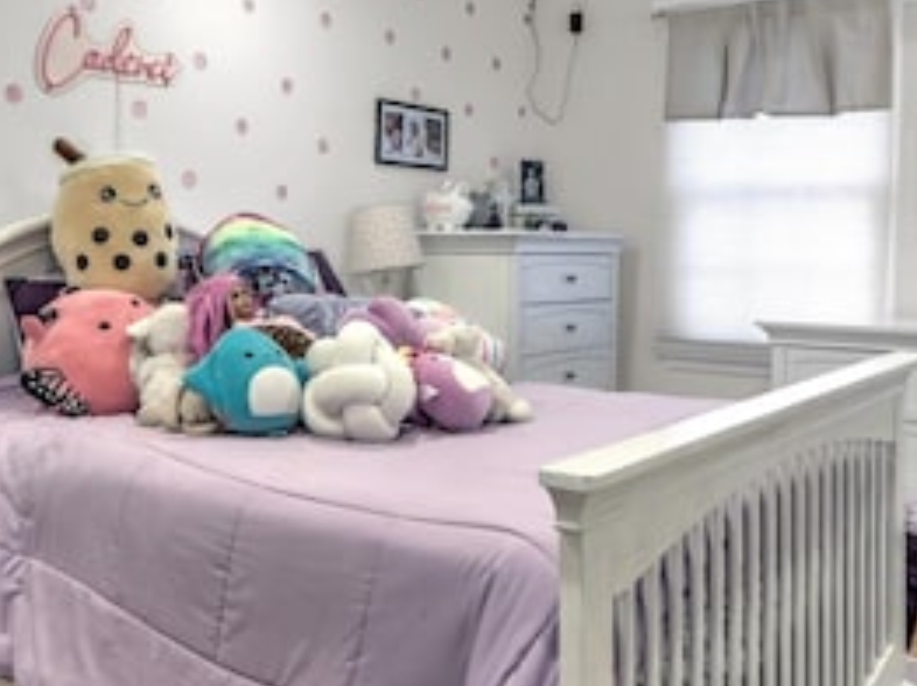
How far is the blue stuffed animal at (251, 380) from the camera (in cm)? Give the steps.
Edges: (183, 381), (303, 381)
Actual span ≈ 24.6 cm
Span in pixels = 303 - 183 = 120 px
Focal length ≈ 1060 px
Depth = focal length * actual span / span in pixels = 1060 * 24.6 / 120 = 217.3 cm
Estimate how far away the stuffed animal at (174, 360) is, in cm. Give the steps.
Edges: (157, 305), (187, 433)
Actual span ≈ 28.7 cm
Span in pixels = sqrt((187 - 157)^2 + (433 - 305)^2) = 131 px
Depth = focal length * actual span / span in pixels = 1060 * 28.7 / 131 = 232.2 cm
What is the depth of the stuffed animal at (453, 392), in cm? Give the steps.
Edges: (416, 392), (494, 392)
Actual span ≈ 16.6 cm
Span in pixels = 494 - 416 = 78 px
Depth = focal length * actual span / span in pixels = 1060 * 16.6 / 78 = 225.6 cm
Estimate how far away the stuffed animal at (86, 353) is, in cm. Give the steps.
Edges: (22, 386), (153, 305)
Actual span ≈ 35.2 cm
Span in pixels = sqrt((153 - 22)^2 + (386 - 305)^2) = 154 px
Depth = focal length * actual span / span in pixels = 1060 * 35.2 / 154 = 242.3 cm
